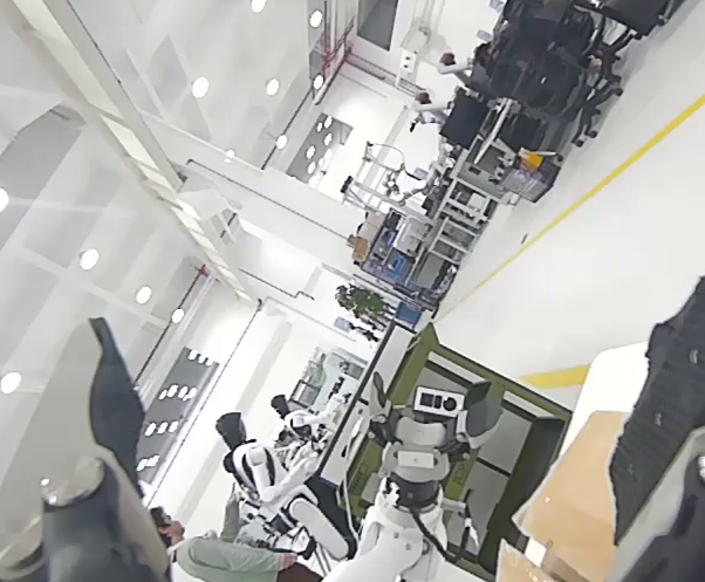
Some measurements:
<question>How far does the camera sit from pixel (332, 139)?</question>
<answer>6.94 metres.</answer>
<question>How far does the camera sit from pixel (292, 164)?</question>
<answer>7.09 metres.</answer>
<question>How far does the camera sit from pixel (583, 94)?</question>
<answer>4.28 metres.</answer>
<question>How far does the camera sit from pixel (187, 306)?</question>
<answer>7.48 metres.</answer>
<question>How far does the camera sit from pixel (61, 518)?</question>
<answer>0.08 metres.</answer>
